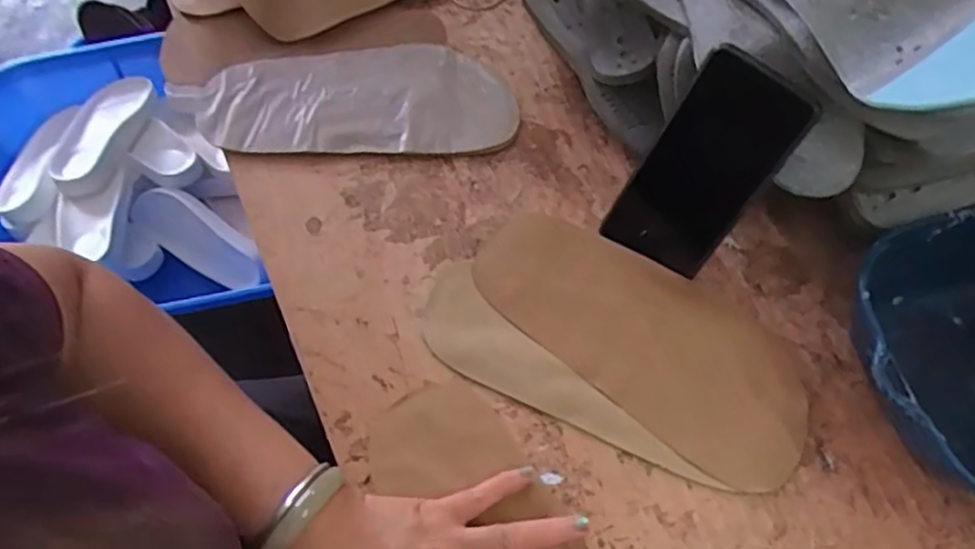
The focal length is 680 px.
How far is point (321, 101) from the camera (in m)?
0.566
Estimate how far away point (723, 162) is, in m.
0.456
